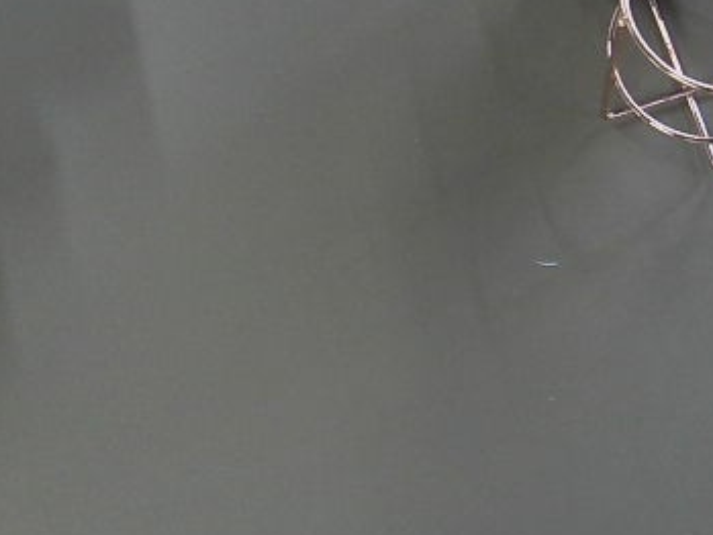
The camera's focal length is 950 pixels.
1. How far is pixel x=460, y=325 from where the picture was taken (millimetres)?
456 millimetres
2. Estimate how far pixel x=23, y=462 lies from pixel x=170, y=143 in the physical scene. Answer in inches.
6.8 inches
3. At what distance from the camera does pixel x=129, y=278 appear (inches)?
19.3 inches
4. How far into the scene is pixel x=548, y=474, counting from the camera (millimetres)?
437 millimetres
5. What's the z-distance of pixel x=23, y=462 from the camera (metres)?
0.483 metres
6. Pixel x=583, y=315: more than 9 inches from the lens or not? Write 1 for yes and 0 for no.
1
